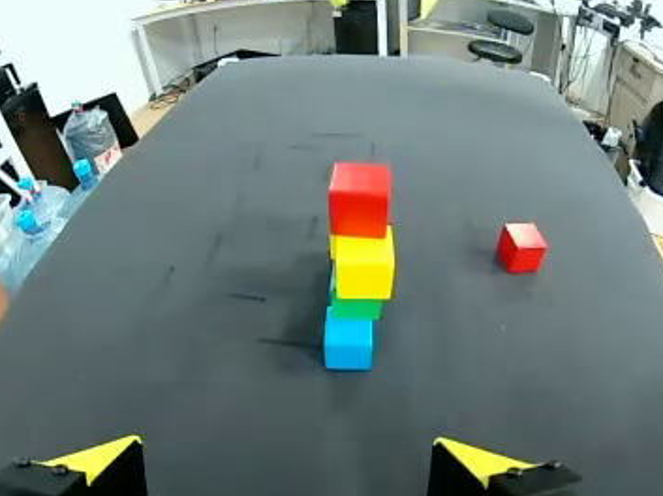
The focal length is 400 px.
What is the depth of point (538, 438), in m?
0.20
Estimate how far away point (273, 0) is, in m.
1.87
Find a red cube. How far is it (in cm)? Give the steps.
Location: (361, 186)
Opposite edges: (329, 201), (389, 201)
Span in pixels = 389 - 329 = 60 px
Physical span ≈ 3.1 cm
Distance = focal length · physical span / span in pixels = 400 · 3.1 / 60 = 20.7 cm
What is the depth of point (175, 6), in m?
2.04
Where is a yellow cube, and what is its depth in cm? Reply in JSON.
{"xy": [365, 262], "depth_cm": 20.2}
